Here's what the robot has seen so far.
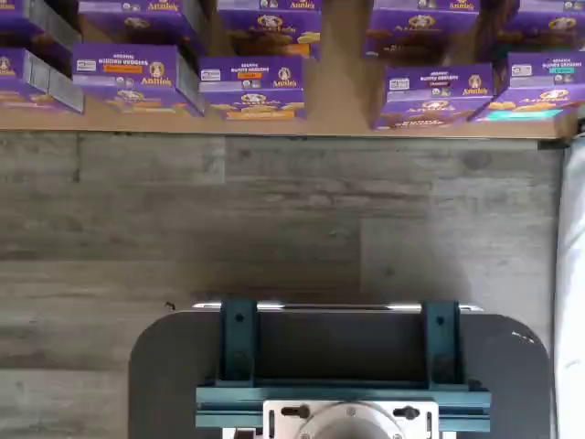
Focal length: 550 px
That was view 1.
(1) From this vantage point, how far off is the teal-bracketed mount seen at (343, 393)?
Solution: 0.600 m.
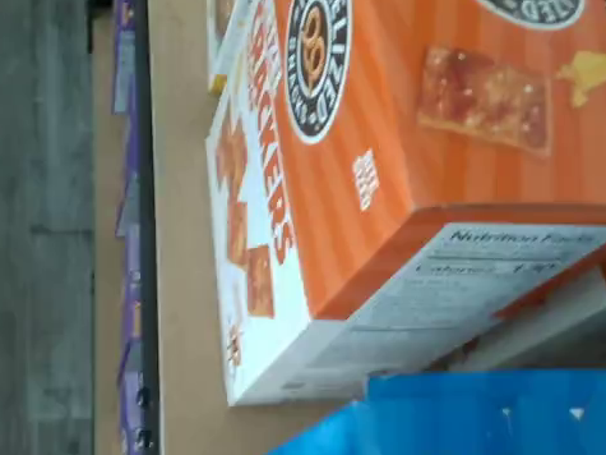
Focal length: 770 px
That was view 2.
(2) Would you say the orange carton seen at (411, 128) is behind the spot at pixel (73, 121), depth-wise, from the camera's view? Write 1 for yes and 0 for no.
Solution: 0
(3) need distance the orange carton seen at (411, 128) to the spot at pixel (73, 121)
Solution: 1.094 m.
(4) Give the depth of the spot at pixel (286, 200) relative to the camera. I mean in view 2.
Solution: 0.251 m.
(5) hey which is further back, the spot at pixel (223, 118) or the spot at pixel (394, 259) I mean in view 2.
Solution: The spot at pixel (223, 118).
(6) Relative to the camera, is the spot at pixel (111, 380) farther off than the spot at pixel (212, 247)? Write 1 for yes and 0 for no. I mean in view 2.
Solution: 1
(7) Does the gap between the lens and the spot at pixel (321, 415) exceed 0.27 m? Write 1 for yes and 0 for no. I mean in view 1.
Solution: 1
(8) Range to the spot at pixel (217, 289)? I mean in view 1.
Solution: 0.995 m.
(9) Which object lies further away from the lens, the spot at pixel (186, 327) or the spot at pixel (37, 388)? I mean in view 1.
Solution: The spot at pixel (37, 388).
